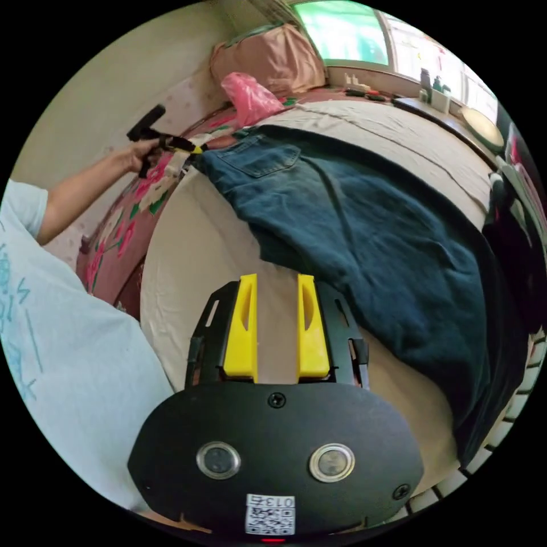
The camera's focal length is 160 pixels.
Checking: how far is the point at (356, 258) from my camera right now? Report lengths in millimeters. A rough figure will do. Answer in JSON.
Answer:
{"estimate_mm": 192}
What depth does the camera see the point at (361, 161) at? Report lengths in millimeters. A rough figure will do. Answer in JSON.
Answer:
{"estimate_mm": 243}
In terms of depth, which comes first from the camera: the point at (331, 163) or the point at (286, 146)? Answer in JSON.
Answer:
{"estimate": "point at (331, 163)"}
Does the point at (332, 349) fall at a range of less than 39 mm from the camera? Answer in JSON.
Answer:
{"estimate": false}
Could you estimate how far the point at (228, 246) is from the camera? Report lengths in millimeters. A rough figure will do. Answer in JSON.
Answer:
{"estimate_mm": 254}
